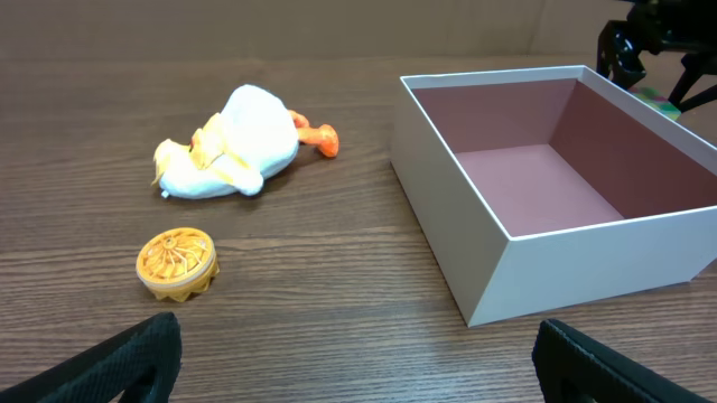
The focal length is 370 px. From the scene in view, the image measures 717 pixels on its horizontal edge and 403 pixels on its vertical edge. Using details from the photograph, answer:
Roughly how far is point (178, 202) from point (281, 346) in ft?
0.566

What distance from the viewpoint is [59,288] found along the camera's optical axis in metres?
0.257

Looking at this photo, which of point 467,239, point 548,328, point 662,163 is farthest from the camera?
point 662,163

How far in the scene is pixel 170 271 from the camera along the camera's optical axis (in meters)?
0.242

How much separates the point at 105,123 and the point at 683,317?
0.574m

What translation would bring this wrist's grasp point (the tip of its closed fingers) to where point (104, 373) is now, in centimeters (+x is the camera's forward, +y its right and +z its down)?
(-2.8, -4.7, -0.2)

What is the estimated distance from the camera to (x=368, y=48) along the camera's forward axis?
1.877 feet

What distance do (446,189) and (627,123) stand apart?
0.188 metres

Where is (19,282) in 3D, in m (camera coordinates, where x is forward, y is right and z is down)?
(0.260, -0.246, 0.057)

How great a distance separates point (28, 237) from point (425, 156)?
0.323m

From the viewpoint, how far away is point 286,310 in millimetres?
252

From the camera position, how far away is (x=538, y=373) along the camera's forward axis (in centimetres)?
9.5

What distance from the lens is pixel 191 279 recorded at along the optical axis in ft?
0.795

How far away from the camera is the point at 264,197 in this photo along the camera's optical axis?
0.334 metres

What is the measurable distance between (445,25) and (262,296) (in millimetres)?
500

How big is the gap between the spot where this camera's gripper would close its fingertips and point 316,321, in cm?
16.1

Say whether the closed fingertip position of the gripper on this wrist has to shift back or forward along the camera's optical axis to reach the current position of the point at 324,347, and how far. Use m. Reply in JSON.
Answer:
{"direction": "forward", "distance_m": 0.138}

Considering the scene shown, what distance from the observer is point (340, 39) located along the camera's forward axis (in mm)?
558

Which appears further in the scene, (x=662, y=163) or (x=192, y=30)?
(x=192, y=30)

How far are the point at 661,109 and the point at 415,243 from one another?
0.312 metres

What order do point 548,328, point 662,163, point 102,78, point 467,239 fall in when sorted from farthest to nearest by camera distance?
point 102,78
point 662,163
point 467,239
point 548,328

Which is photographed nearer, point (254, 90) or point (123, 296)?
point (123, 296)

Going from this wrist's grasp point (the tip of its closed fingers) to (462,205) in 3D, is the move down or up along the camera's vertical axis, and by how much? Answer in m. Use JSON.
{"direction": "up", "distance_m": 0.032}

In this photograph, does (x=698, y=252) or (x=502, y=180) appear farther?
(x=502, y=180)

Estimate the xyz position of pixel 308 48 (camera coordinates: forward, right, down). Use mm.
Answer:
(561, -80, -239)

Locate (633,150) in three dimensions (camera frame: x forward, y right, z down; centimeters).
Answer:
(30.7, 23.3, -4.5)

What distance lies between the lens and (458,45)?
0.586 meters
